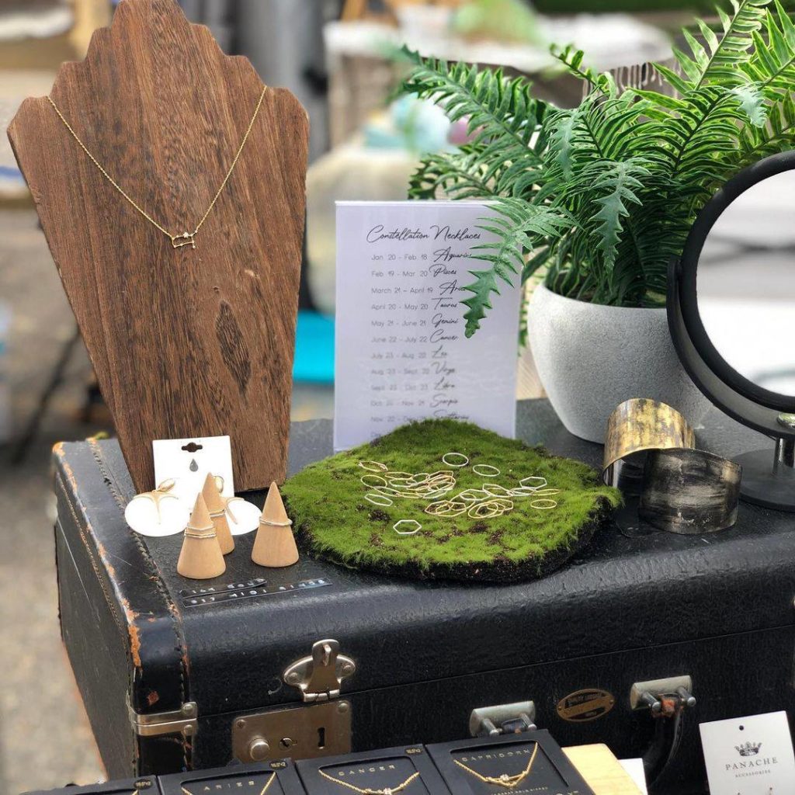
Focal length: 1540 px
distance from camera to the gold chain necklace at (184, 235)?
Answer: About 110 cm.
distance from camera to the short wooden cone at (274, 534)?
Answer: About 103 cm.
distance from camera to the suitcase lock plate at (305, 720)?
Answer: About 100 cm.
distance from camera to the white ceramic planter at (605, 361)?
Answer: About 118 cm.
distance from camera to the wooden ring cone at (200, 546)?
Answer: About 101 cm.
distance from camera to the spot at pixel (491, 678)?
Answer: About 104 cm.
